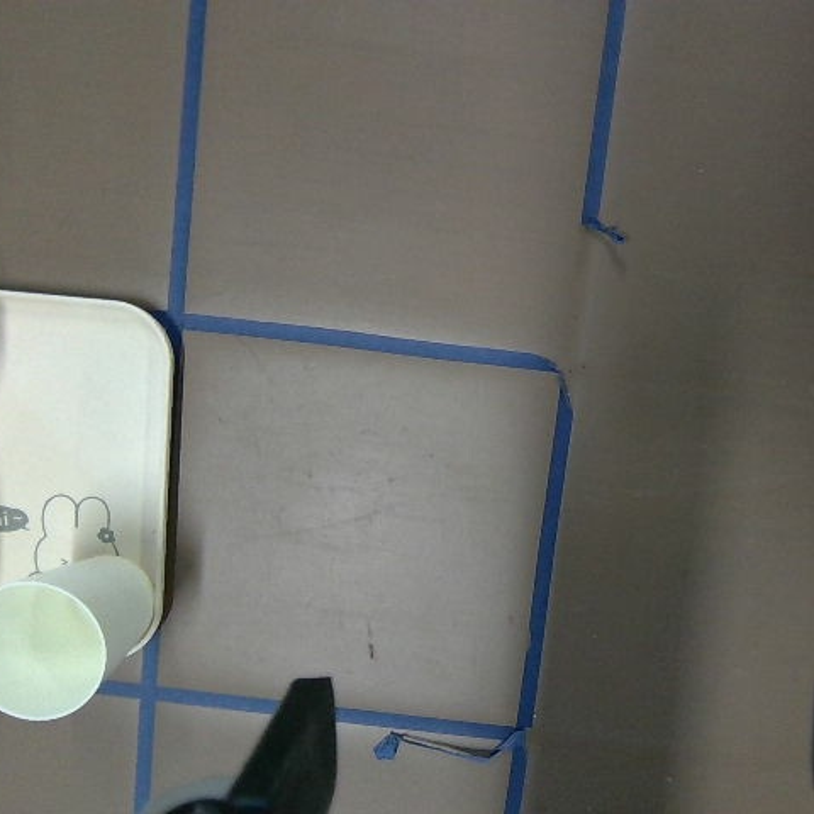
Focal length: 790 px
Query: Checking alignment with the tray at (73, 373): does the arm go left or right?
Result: left
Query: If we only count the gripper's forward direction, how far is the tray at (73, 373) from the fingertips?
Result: about 12.6 inches
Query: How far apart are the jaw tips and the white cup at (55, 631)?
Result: about 17.3 inches
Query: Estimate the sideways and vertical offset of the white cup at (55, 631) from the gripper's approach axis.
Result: left: 11.7 inches; down: 4.4 inches
